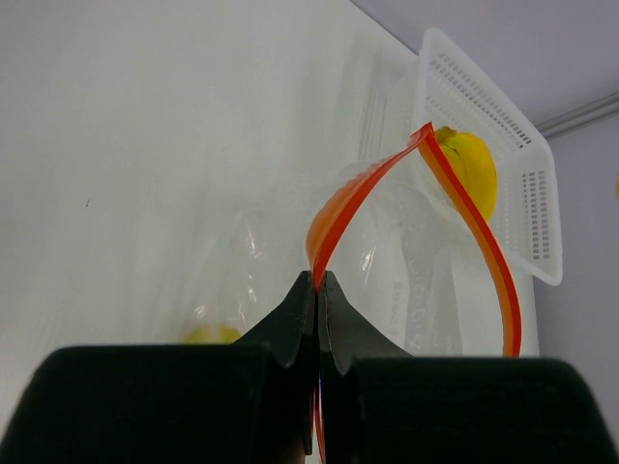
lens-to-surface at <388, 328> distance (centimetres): 46
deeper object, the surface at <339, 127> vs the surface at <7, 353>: surface at <339, 127>
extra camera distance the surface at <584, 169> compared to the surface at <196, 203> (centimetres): 39
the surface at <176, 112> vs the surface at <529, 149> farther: surface at <529, 149>
